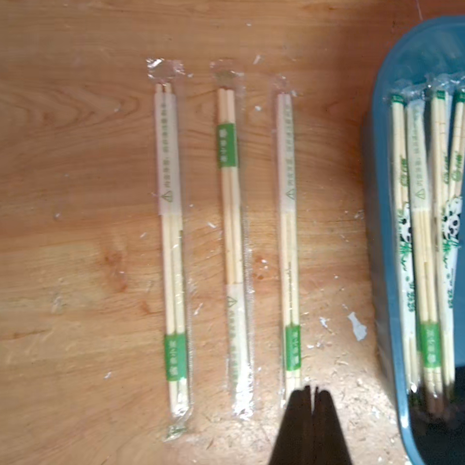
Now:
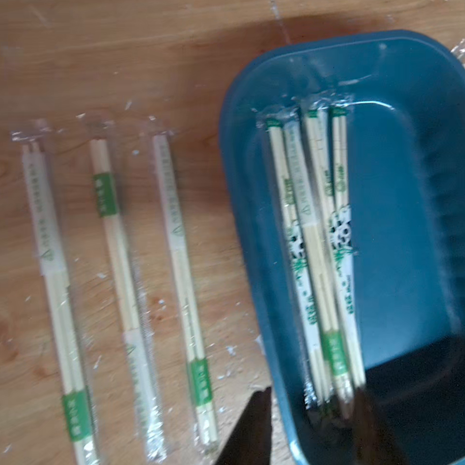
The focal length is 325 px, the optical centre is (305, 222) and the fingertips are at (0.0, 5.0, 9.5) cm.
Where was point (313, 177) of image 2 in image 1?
[431, 161]
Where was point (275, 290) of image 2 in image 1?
[385, 269]
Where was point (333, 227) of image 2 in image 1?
[446, 216]
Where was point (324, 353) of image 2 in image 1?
[418, 343]
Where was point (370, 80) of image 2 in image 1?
out of view
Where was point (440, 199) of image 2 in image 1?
out of view
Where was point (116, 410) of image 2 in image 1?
[209, 359]
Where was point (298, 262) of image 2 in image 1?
[405, 246]
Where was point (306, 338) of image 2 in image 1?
[403, 324]
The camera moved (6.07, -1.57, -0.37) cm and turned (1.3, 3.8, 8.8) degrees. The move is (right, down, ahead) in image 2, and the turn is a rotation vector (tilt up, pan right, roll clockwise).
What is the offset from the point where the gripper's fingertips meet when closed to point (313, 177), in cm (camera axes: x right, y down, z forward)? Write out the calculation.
Same point in image 1: (431, 161)
Lens distortion: small
Without the rotation = (431, 161) rotated by (-1.3, -3.8, -8.8) degrees = (397, 153)
Parallax in x = 397 - 313 = 84 px
Pixels from centre = 397 - 305 = 92 px
Depth = (focal length × move right - pixels from centre × move ahead) / parallax = (325 × 6.07 - 92 × (-0.37)) / 84 = (1972.75 - (-34.04)) / 84 = 2006.79 / 84 = 23.9 cm
Right of the camera ≈ 0.5 cm
Down from the camera ≈ -3.1 cm
From the fingertips = (right, down, depth) - fingertips = (0.5, -3.1, 23.9) - (0.0, 5.0, 9.5) = (0.5, -8.1, 14.4) cm
Is that point where the fingertips would close? no
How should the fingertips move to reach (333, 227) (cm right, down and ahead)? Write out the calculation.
Same point in image 1: (446, 216)
Lens distortion: small
Without the rotation = (446, 216) rotated by (-1.3, -3.8, -8.8) degrees = (419, 204)
Parallax in x = 419 - 333 = 86 px
Pixels from centre = 419 - 305 = 114 px
Depth = (focal length × move right - pixels from centre × move ahead) / parallax = (325 × 6.07 - 114 × (-0.37)) / 86 = (1972.75 - (-42.18)) / 86 = 2014.93 / 86 = 23.4 cm
Right of the camera = (x - centre x) × depth / focal length = (333 - 305) × 23.4 / 325 = 2.0 cm
Down from the camera = (y - centre y) × depth / focal length = (227 - 222) × 23.4 / 325 = 0.4 cm
From the fingertips = (right, down, depth) - fingertips = (2.0, 0.4, 23.4) - (0.0, 5.0, 9.5) = (2.0, -4.6, 13.9) cm
Is that point where the fingertips would close? no
